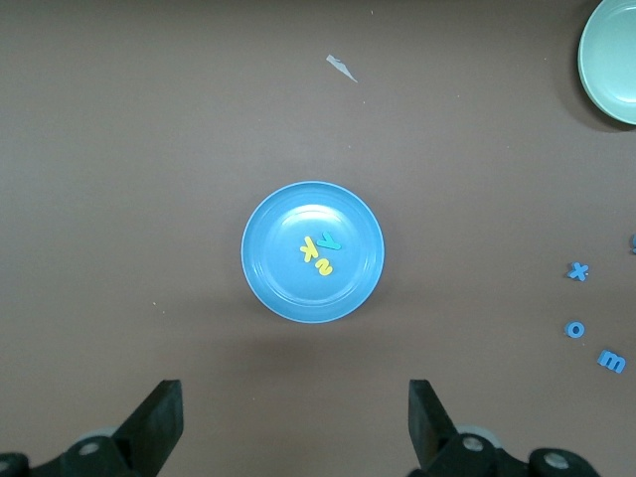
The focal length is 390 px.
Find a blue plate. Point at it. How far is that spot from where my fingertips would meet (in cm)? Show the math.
Where the fingertips would meet: at (296, 388), depth ≈ 16.4 cm
Blue plate: at (278, 274), depth ≈ 54.9 cm
Ahead = object depth - fingertip depth = 54.9 - 16.4 = 38.5 cm
Right of the fingertips ≈ -5.0 cm
Down from the fingertips ≈ -1.7 cm
Total distance = sqrt(ahead^2 + right^2 + down^2) = sqrt(38.5^2 + (-5.0)^2 + (-1.7)^2) = 38.9 cm
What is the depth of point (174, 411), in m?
0.144
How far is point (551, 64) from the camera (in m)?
0.551
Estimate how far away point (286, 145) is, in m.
0.546
